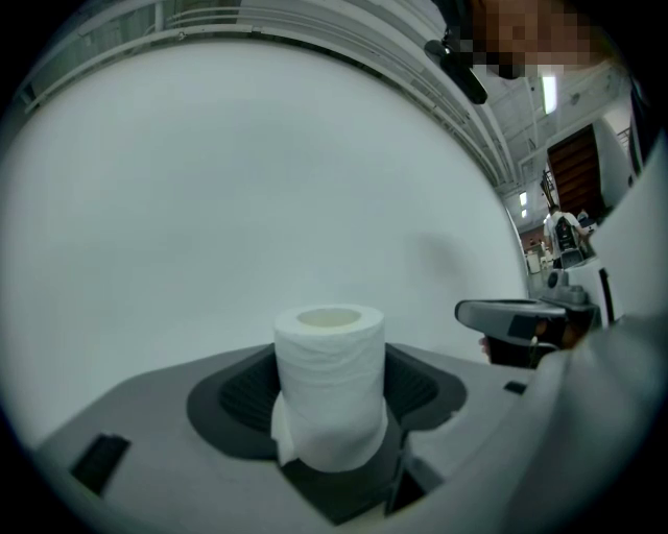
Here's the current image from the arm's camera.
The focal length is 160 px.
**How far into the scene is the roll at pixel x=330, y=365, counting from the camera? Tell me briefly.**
I'd say 7.2 cm.

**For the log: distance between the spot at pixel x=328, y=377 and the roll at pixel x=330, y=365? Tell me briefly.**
Roughly 0.9 cm in a straight line.

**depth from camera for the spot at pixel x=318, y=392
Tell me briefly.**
Roughly 7.7 cm from the viewpoint.

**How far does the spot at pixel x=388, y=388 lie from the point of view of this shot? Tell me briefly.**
8.5 cm from the camera.

